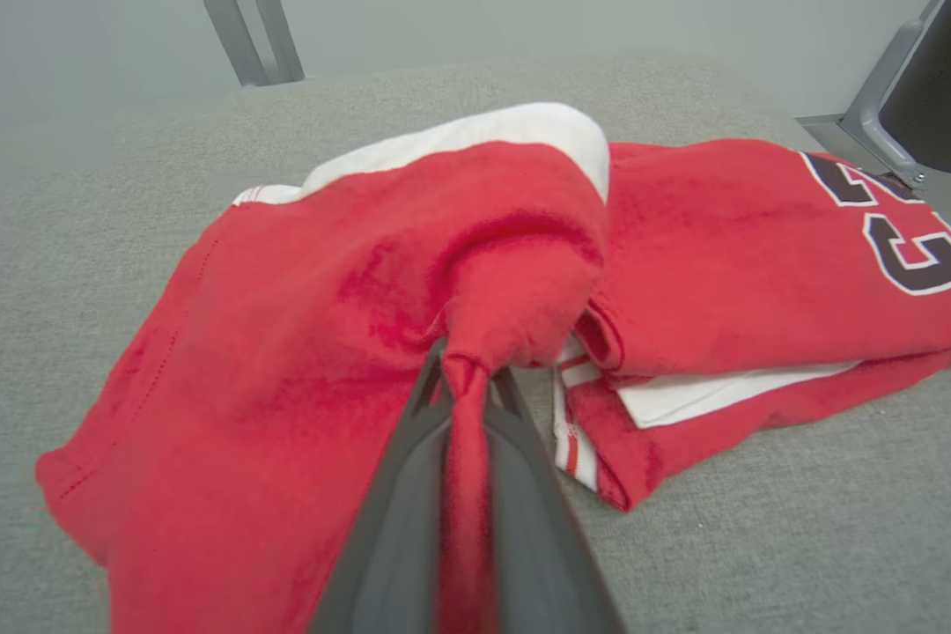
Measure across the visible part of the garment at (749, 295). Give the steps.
True size ≈ 13.1 cm
Edge pixels: (685, 147), (805, 421)
Size in the image = sqrt((805 - 685)^2 + (421 - 147)^2) = 299 px
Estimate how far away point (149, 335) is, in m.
0.16
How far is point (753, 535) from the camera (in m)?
0.14
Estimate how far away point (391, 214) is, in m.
0.12
